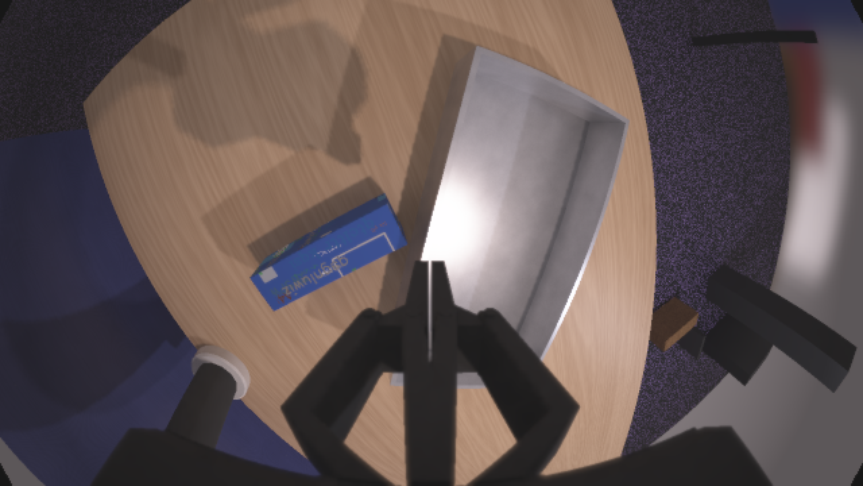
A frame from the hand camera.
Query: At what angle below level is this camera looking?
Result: 68°
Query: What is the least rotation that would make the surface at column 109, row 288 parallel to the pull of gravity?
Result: 0°
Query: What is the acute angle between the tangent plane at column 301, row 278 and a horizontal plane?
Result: 0°
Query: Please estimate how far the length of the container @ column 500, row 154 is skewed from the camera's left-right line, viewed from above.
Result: 76°
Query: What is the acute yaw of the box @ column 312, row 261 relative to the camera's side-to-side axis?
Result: 24°
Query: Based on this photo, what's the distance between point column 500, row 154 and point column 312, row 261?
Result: 8 inches
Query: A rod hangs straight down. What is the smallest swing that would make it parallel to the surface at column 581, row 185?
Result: 1°
